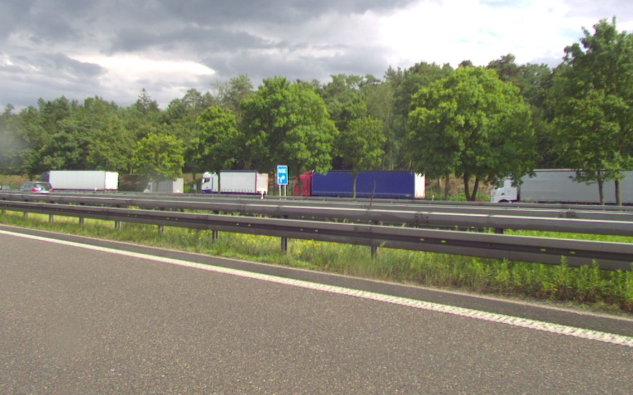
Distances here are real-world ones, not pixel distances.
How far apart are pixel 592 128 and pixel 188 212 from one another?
29156 millimetres

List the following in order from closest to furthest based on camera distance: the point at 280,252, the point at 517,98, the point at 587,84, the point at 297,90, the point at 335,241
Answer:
1. the point at 335,241
2. the point at 280,252
3. the point at 587,84
4. the point at 517,98
5. the point at 297,90

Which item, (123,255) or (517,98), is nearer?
(123,255)

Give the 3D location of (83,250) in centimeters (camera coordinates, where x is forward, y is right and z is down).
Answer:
(1105, -463, 102)

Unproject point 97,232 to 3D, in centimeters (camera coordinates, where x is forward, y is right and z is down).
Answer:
(1384, -546, 84)

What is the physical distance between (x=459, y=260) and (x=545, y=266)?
3.81 feet

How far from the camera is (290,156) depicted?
4982 centimetres

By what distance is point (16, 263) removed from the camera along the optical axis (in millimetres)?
9684

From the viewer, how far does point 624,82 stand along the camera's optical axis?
3546cm

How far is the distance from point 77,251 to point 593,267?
931 cm

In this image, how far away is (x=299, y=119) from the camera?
47.4m

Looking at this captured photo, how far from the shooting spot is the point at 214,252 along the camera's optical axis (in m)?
10.4

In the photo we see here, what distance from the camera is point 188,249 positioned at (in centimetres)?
1095

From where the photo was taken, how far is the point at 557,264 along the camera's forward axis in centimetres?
650

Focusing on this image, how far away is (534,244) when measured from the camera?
6.73 meters

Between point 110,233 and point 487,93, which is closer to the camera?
point 110,233

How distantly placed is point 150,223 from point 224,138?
41.8 m

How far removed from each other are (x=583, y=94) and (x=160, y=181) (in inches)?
1913

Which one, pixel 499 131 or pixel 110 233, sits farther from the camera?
pixel 499 131

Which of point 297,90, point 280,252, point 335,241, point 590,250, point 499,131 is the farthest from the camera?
point 297,90

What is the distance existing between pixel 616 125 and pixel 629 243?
27.8m

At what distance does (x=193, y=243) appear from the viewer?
36.8 ft

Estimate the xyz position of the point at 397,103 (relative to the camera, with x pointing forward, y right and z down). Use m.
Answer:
(71.87, 10.49, -11.89)
